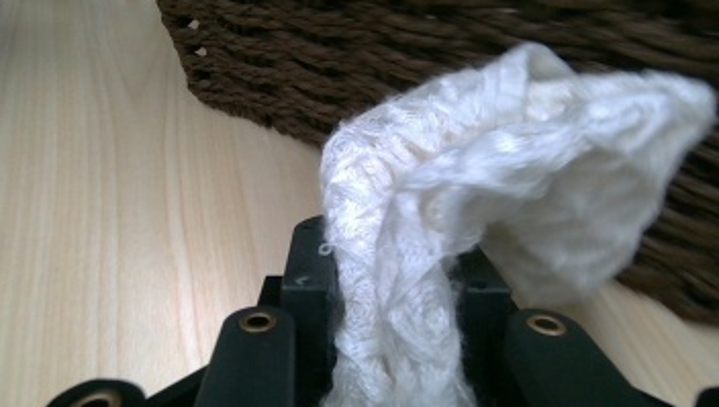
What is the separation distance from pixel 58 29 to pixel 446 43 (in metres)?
0.200

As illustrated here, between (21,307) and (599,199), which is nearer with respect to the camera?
(599,199)

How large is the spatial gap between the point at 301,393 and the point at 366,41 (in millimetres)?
85

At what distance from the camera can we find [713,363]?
0.131 metres

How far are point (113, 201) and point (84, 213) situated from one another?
0.034 feet

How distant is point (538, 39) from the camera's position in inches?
3.14

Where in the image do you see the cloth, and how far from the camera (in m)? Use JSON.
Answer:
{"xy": [515, 146], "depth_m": 0.072}

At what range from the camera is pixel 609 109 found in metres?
0.070

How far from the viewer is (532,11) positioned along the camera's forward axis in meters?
0.090

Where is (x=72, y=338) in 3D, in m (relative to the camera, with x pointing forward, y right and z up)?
(0.129, -0.088, -0.041)

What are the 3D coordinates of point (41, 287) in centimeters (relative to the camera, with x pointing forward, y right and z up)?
(13.7, -10.4, -2.7)

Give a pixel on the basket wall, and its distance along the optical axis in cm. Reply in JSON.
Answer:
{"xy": [515, 23], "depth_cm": 9.3}

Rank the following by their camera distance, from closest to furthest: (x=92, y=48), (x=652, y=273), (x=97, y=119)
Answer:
1. (x=652, y=273)
2. (x=97, y=119)
3. (x=92, y=48)

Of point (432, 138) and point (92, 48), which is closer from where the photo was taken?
point (432, 138)

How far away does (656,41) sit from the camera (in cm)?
8.5

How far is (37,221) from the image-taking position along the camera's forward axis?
150 mm

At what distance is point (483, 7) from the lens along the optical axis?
94 millimetres

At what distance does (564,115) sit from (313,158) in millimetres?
107

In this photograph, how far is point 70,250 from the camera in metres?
0.145
